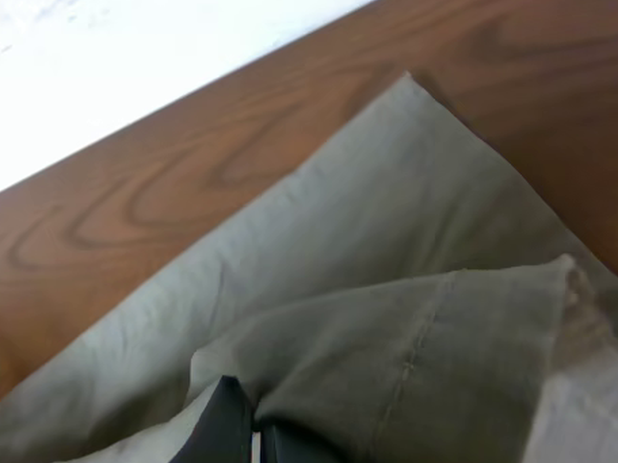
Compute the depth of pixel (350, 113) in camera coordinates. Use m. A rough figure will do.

Maybe 0.34 meters.

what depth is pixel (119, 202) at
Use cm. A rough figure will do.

That's 43 centimeters.

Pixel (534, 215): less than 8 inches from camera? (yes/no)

no

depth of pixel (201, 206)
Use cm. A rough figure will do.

I'd estimate 38 centimeters.

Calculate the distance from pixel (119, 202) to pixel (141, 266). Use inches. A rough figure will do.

3 inches or so.

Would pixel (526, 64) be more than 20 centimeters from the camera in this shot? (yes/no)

yes

